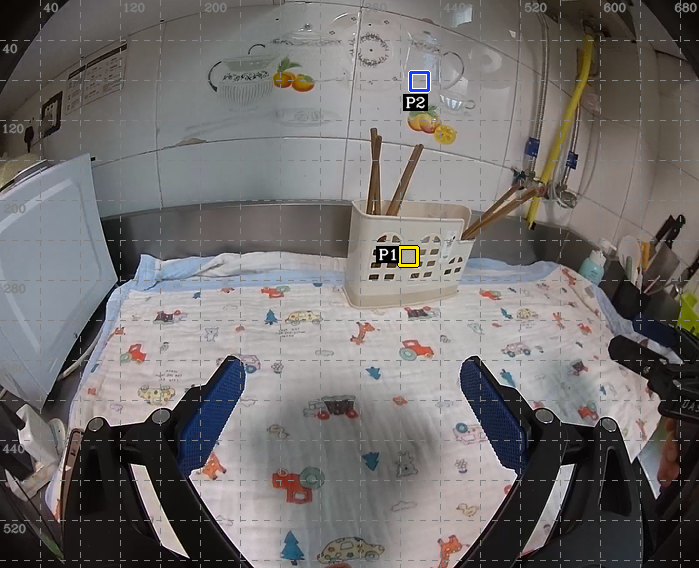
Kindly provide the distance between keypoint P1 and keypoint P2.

12 inches

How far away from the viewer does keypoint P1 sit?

14 inches

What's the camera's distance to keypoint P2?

14 inches

